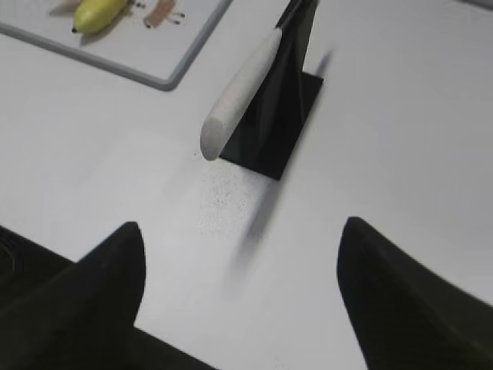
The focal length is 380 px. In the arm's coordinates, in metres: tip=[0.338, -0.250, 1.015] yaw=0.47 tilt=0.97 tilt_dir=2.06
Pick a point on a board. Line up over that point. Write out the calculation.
Board: at (144, 53)
Where the gripper would land: (248, 344)
Gap right in the image ≈ -0.127 m
Gap up in the image ≈ 0.340 m
Image right, in the arm's axes = (cos(yaw), sin(yaw)) = (cos(0.47), sin(0.47)) = (0.892, 0.453)
Image up, in the arm's axes = (-sin(yaw), cos(yaw)) = (-0.453, 0.892)
Move = gap right × image right + gap up × image up = -0.127 × (0.892, 0.453) + 0.340 × (-0.453, 0.892) = (-0.267, 0.246) m
Goal = tip + move = (0.338, -0.250) + (-0.267, 0.246) = (0.071, -0.004) m
Length of the move = √((-0.267)² + 0.246²) = 0.363 m
Lined up to begin with (within 0.02 m)? 0.363 ≥ 0.02, so no
